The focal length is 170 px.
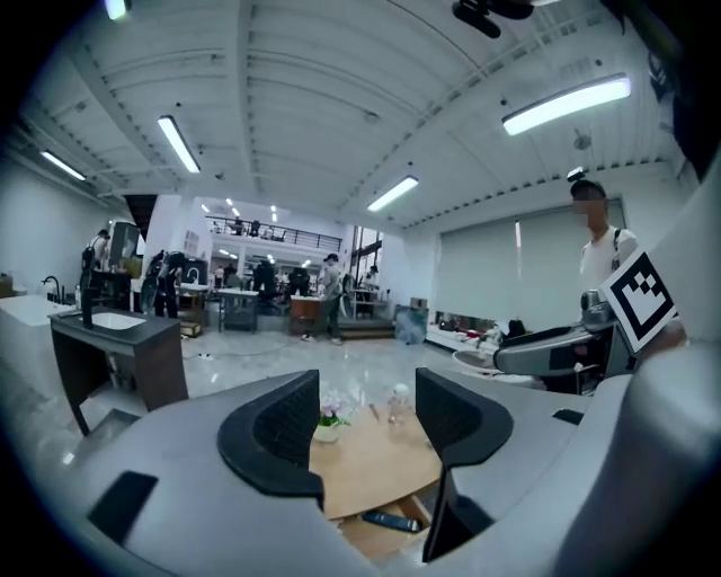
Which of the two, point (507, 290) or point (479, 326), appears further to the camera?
point (479, 326)

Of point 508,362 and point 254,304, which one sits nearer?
point 508,362

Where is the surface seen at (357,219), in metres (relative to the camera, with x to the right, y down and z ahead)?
(-0.185, -1.652, 3.939)

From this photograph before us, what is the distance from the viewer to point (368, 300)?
4784 millimetres

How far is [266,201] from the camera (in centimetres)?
306.5

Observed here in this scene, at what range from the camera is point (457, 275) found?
10.662 feet

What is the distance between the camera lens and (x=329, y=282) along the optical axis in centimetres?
289.8

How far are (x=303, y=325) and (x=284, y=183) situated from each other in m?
2.777

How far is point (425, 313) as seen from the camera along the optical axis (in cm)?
358.5

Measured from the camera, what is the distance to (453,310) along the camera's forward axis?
327.4cm

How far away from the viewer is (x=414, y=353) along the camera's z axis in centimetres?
293.1

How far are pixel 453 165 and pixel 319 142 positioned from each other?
72.14 inches

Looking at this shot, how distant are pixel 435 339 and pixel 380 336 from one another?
121.8 centimetres

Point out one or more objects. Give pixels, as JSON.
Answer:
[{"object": "dark remote", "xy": [393, 522]}, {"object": "table", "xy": [377, 463]}]

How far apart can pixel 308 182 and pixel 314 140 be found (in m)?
1.043

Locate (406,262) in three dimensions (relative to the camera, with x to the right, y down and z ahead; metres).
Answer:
(1.077, -0.679, 4.417)

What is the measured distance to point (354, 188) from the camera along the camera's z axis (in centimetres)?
290.0

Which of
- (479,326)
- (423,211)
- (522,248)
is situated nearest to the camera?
(522,248)
